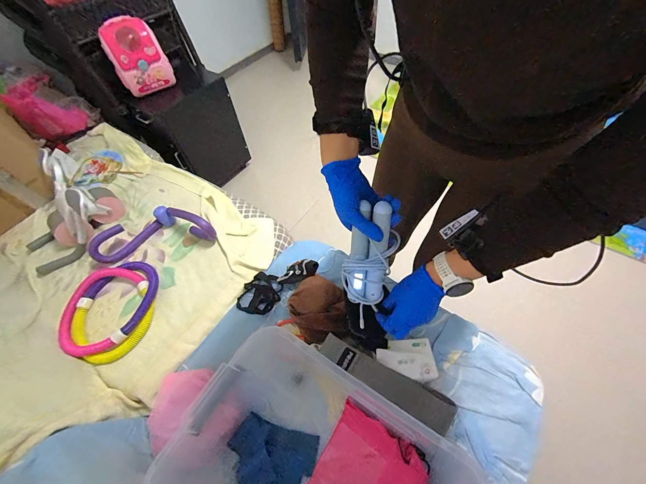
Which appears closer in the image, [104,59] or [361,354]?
[361,354]

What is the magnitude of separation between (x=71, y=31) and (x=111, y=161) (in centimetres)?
50.0

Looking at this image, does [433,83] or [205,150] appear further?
[205,150]

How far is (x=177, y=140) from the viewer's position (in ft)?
4.34

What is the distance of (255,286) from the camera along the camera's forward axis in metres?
0.83

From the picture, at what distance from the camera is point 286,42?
2276 millimetres

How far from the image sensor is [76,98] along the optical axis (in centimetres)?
126.5

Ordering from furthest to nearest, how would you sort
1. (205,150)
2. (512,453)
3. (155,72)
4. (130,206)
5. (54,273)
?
(205,150), (155,72), (130,206), (54,273), (512,453)

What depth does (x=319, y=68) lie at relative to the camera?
0.40 m

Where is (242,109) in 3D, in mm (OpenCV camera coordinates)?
(-595, -984, 2079)

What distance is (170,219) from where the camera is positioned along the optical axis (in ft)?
3.27

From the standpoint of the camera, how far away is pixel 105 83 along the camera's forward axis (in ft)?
4.20

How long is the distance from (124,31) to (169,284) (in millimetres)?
1016

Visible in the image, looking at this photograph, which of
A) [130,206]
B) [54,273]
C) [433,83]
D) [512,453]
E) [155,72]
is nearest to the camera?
[433,83]

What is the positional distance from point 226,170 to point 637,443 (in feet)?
6.90

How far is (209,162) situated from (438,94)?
138.4 centimetres

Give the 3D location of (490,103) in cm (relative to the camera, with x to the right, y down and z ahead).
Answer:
(21.0, -17.4, 35.1)

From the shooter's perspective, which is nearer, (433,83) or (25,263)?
(433,83)

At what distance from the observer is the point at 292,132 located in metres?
2.21

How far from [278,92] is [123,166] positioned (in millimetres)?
1432

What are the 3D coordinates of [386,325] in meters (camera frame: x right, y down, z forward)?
(0.112, 0.147, 0.491)

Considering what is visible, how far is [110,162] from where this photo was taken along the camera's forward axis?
1.20 m

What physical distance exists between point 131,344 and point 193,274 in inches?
9.60
